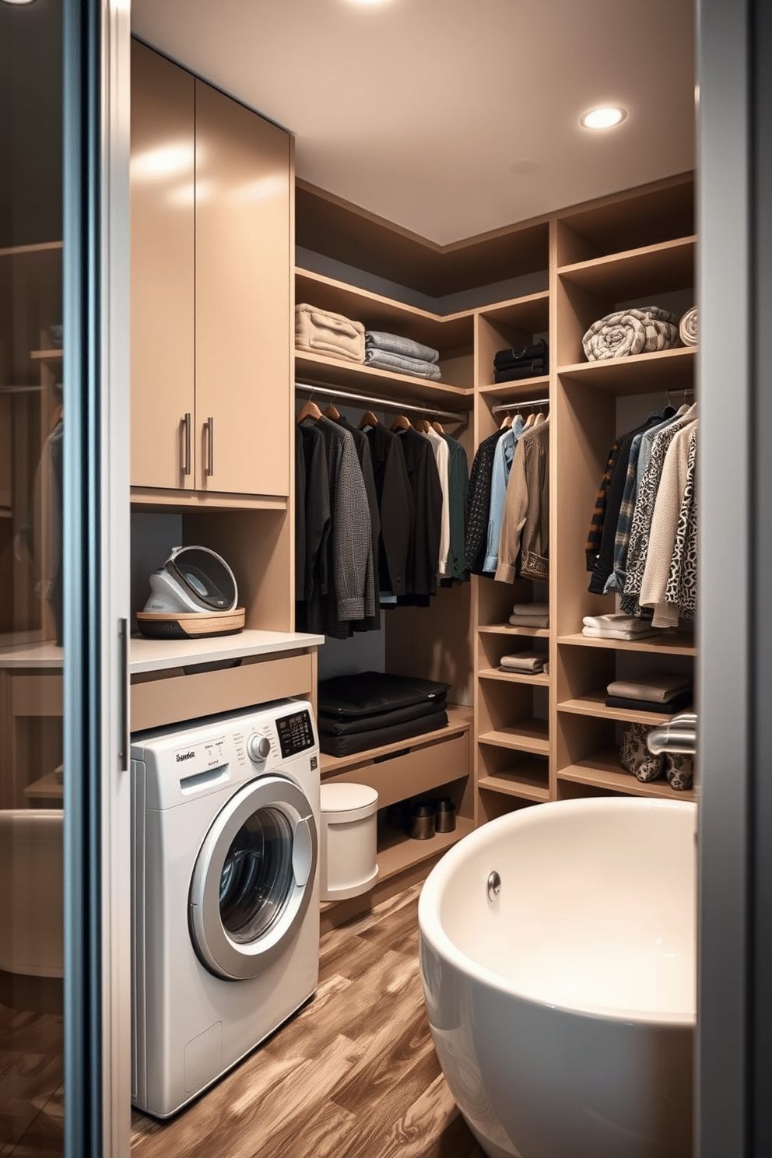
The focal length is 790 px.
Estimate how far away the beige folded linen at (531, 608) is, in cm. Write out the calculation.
Opposite edges: (513, 609), (549, 609)
Physical size ≈ 15.7 cm
Size in pixels = 549 − 513 = 36 px
Depth = focal length × physical size / size in pixels = 790 × 15.7 / 36 = 344.5 cm
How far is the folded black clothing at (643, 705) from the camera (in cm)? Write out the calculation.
Opposite edges: (605, 705), (692, 699)
Physical size ≈ 33.4 cm
Size in pixels = √((692 − 605)² + (705 − 699)²) = 87 px
Depth = focal length × physical size / size in pixels = 790 × 33.4 / 87 = 303.3 cm
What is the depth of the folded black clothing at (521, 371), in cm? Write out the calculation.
Opposite edges: (494, 375), (548, 365)
Physical size ≈ 23.3 cm
Size in pixels = √((548 − 494)² + (375 − 365)²) = 55 px
Depth = focal length × physical size / size in pixels = 790 × 23.3 / 55 = 334.7 cm
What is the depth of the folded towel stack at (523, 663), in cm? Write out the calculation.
Opposite edges: (500, 658), (547, 662)
Physical size ≈ 20.0 cm
Size in pixels = √((547 − 500)² + (662 − 658)²) = 47 px
Depth = focal length × physical size / size in pixels = 790 × 20.0 / 47 = 336.2 cm
